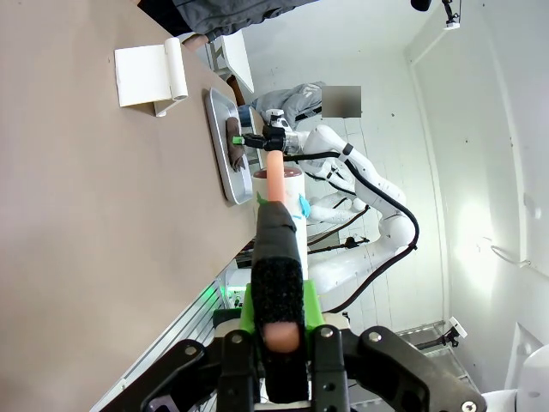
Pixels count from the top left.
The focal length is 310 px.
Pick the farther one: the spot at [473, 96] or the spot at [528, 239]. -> spot at [473, 96]
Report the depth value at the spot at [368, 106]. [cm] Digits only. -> 390
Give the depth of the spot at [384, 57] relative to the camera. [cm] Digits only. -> 371
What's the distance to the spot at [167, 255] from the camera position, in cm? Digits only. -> 50
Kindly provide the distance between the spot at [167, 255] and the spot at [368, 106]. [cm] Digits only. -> 402
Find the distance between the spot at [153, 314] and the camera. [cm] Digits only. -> 43
